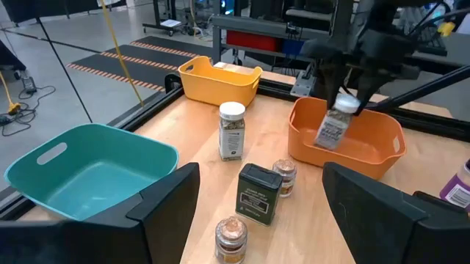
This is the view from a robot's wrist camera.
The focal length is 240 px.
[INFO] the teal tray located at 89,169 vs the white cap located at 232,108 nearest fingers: white cap
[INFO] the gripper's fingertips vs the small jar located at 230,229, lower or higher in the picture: higher
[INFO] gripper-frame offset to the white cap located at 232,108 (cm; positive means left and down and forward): (1.9, 4.4, 30.6)
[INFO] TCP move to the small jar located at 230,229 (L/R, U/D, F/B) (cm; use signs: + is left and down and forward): (1.8, 14.9, 13.1)
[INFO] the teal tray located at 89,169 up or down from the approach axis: down
